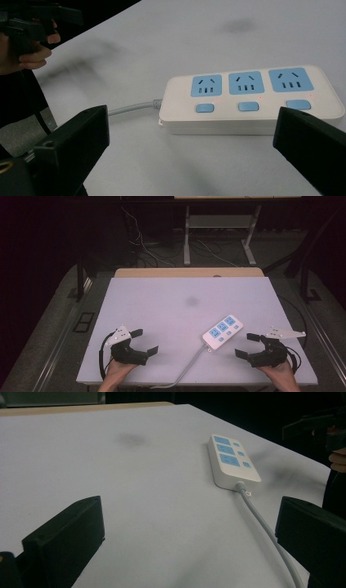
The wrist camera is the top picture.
[request] How far is point (191, 122) from the power strip at (253, 99)?
[reply] I'd say 6.5 centimeters.
[request] Give me the range from the camera to the power strip at (253, 99).
[reply] I'd estimate 17.4 centimeters.
[request] How far does point (152, 46) sit from point (184, 137)?
[reply] Just about 22.9 centimeters.
[request] What's the depth of point (318, 132) in this frame?
[reply] Looks like 6.8 centimeters.
